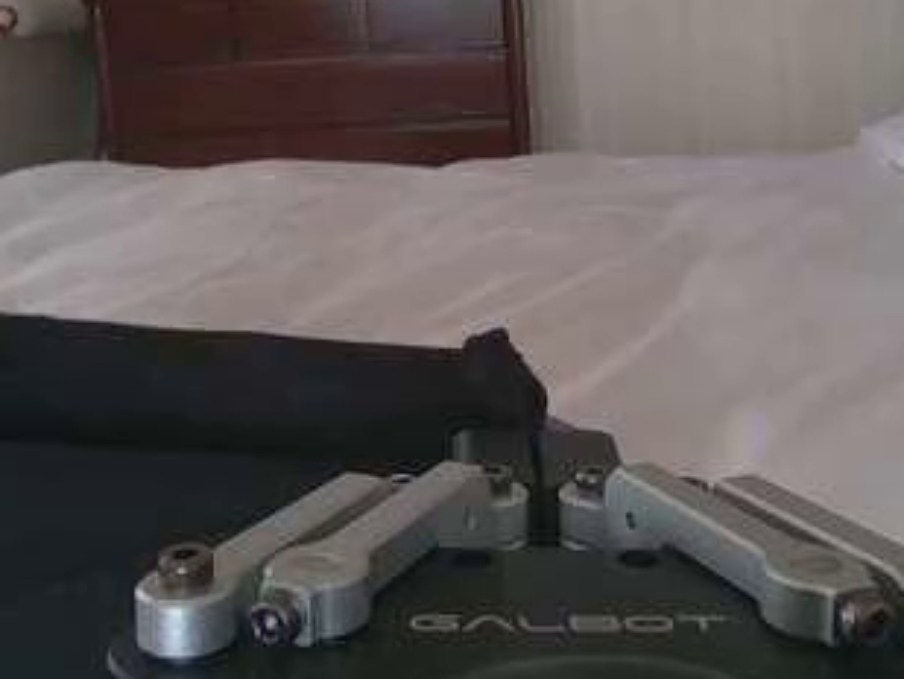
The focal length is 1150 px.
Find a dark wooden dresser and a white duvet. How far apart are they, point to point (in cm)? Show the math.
Dark wooden dresser: at (384, 62), depth ≈ 299.5 cm
White duvet: at (826, 326), depth ≈ 70.0 cm
Offset across the image ≈ 60.4 cm
Depth offset = 299.5 − 70.0 = 229.5 cm
Distance = √(offset across the image² + depth offset²) = √(60.4² + 229.5²) = 237.3 cm
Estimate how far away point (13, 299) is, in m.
0.911
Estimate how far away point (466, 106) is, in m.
2.990
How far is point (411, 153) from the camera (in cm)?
302.7
